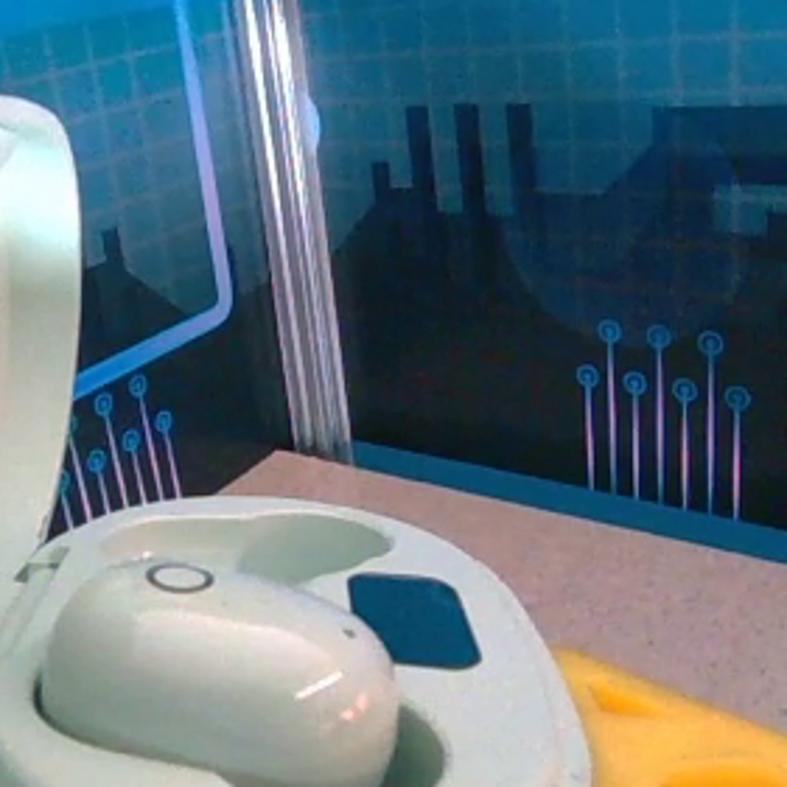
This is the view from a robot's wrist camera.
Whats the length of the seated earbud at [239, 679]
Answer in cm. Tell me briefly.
Best guess, 2.0 centimeters.
